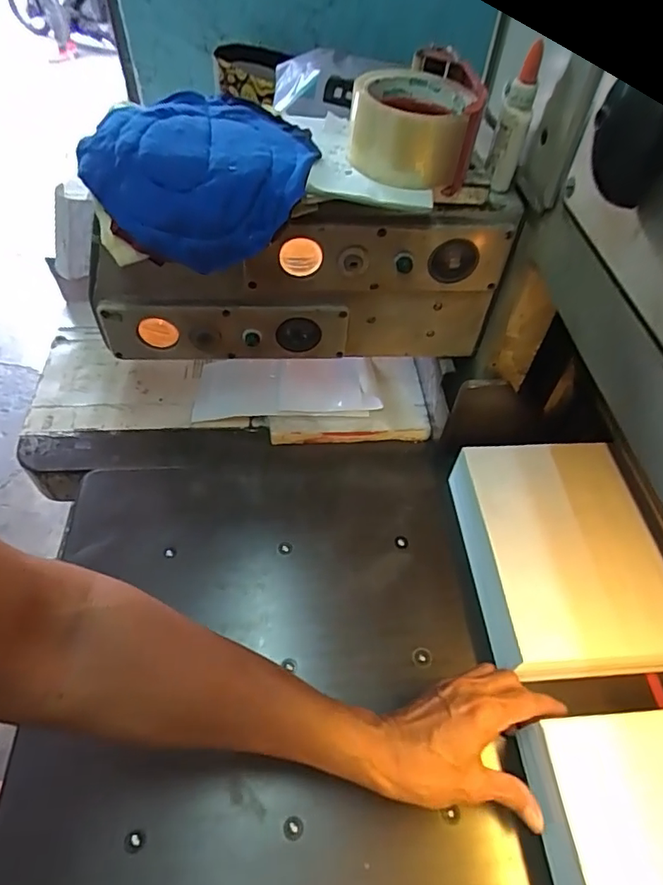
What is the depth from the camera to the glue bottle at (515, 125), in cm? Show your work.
Edges: (536, 40), (494, 193)
Physical span across the view ~ 12.5 cm
Apparent span = sqrt((536 - 494)**2 + (193 - 40)**2) = 159 px
Focal length ~ 530 px
Distance = focal length * physical span / apparent span = 530 * 12.5 / 159 = 41.7 cm
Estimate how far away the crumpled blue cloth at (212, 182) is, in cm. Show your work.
Edges: (75, 154), (320, 154)
Physical span across the view ~ 19.4 cm
Apparent span = 320 - 75 = 245 px
Distance = focal length * physical span / apparent span = 530 * 19.4 / 245 = 42.0 cm
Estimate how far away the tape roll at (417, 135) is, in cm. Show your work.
Edges: (349, 129), (467, 129)
Physical span across the view ~ 9.1 cm
Apparent span = 467 - 349 = 118 px
Distance = focal length * physical span / apparent span = 530 * 9.1 / 118 = 40.9 cm
